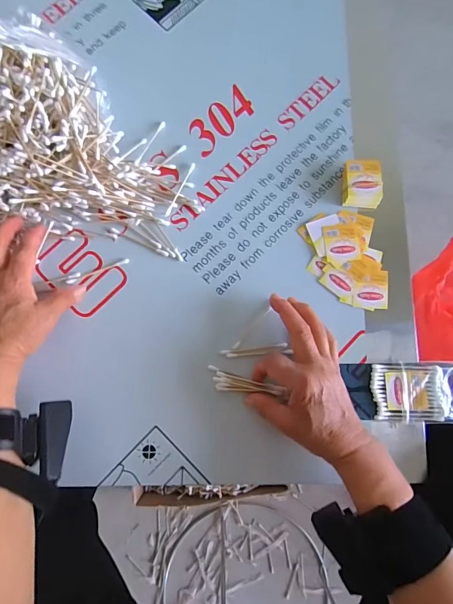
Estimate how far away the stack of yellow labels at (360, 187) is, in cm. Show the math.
Edge pixels: (363, 159), (363, 209)
Actual size: about 5.8 cm
Size in pixels = 209 - 159 = 50 px
Focal length: about 360 px
Depth = focal length * actual size / size in pixels = 360 * 5.8 / 50 = 41.8 cm
